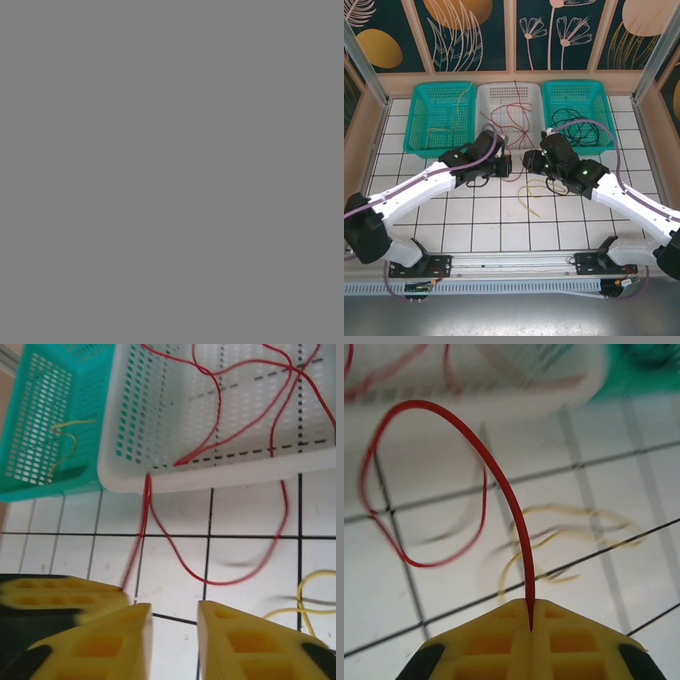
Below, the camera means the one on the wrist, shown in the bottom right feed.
Of the point at (652, 419) and the white basket at (440, 393), nearest the camera position is the white basket at (440, 393).
Of the point at (538, 435) and the point at (428, 375), nearest the camera position is the point at (428, 375).
Of the point at (543, 416) and the point at (399, 574), nearest the camera position is the point at (399, 574).
Of the point at (592, 476) and the point at (442, 435), nearest the camera position is the point at (442, 435).
Going straight from the white basket at (440, 393) to the point at (538, 435) covers 10.6 centimeters.
In the real scene, the point at (399, 574) and the point at (543, 416) are separated by 21.4 centimeters, point to point.
